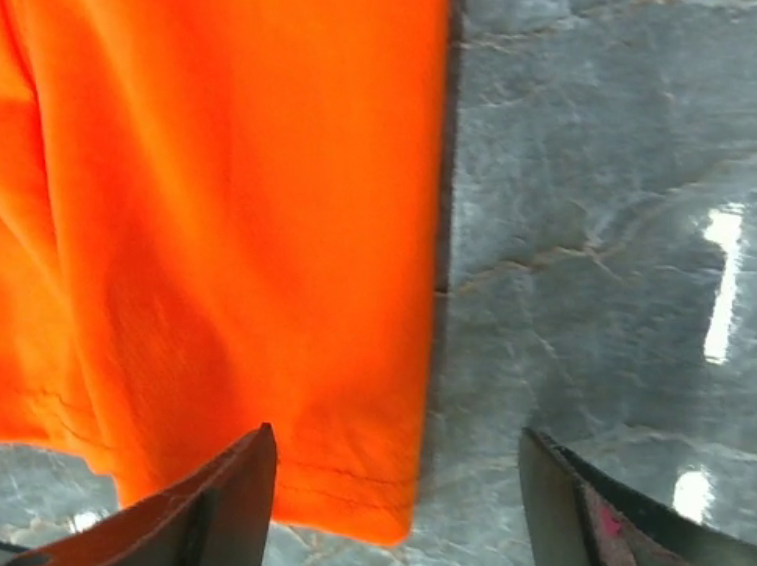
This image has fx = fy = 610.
The orange cloth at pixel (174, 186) is located 8.4cm from the end effector's fingertips.
